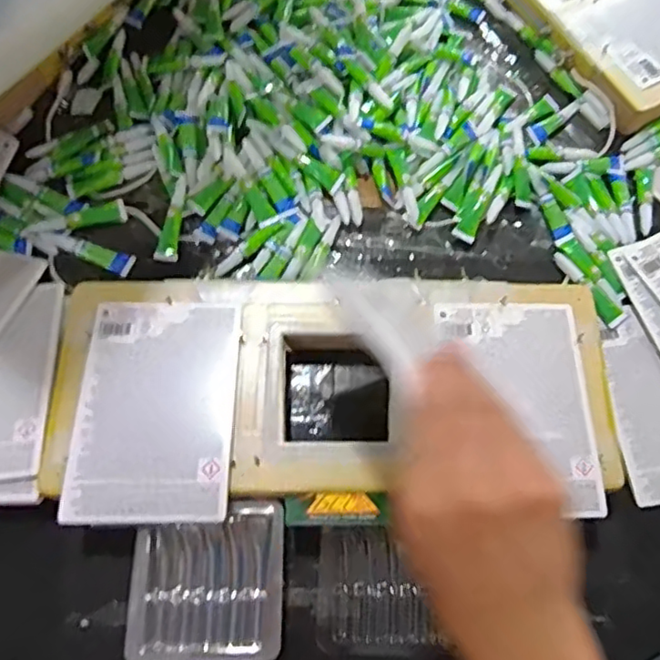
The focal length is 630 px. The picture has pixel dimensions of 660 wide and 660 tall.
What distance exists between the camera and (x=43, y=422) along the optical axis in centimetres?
48.4

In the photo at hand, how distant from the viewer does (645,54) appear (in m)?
0.609

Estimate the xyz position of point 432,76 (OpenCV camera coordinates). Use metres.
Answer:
(0.103, -0.254, 0.614)

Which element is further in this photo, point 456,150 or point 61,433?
point 456,150

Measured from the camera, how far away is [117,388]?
19.12 inches

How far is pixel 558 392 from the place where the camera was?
1.551 feet

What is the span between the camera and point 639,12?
0.627 metres

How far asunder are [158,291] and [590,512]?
37.2cm

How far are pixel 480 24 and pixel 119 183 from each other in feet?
1.384

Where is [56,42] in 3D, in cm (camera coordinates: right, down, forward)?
(-21.5, -22.7, 50.1)

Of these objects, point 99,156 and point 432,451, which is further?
point 99,156

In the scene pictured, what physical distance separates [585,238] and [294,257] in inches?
10.50

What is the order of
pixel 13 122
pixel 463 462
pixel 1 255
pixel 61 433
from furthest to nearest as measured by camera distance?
pixel 13 122 → pixel 1 255 → pixel 61 433 → pixel 463 462

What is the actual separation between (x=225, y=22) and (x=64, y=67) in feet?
0.550

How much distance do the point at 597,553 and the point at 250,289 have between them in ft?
1.123

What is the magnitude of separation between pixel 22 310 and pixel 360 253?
0.950 feet

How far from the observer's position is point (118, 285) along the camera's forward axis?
1.722 ft

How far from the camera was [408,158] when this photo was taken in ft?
1.921

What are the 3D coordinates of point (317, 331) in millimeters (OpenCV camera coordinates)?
(-10, 1, 502)

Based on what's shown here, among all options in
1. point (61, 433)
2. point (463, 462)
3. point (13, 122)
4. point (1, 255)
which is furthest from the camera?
point (13, 122)

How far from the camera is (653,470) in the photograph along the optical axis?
48.7cm

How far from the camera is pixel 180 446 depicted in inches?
18.41

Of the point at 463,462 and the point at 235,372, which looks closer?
the point at 463,462
